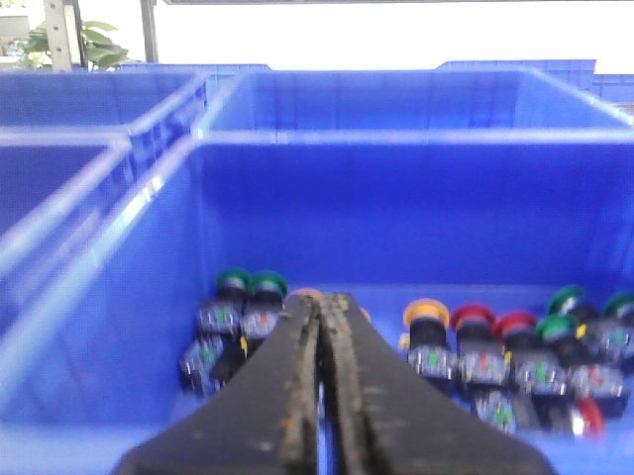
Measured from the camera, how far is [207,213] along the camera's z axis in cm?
43.5

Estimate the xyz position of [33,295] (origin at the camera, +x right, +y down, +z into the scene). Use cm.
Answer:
(-15.4, 4.3, 26.5)

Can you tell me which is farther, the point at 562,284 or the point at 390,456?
the point at 562,284

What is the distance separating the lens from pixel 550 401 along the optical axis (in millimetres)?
342

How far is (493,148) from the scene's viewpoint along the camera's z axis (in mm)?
422

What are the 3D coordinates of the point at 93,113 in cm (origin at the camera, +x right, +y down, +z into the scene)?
(-33.1, -15.1, 72.3)

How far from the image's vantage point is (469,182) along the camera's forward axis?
1.433ft

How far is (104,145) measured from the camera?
41.8 cm

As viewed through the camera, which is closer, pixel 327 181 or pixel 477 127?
pixel 327 181

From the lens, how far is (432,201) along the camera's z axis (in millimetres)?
446

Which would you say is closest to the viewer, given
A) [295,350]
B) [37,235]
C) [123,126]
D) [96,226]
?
[295,350]

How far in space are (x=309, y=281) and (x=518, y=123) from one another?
424mm

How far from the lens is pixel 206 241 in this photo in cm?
43.8

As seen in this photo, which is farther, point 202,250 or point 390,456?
point 202,250

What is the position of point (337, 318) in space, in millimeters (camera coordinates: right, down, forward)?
(4, 24, 112)

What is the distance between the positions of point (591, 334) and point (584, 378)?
5.3 centimetres

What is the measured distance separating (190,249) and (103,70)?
1.447 ft

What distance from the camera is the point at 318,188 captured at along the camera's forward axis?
44.1 centimetres

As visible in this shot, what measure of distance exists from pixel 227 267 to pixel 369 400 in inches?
16.02

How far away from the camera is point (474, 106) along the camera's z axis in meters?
0.731

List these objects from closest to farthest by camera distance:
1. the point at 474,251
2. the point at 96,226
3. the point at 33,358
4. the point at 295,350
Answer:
the point at 295,350, the point at 33,358, the point at 96,226, the point at 474,251

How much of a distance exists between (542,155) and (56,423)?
0.401 m

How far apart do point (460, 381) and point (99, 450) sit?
0.917 feet
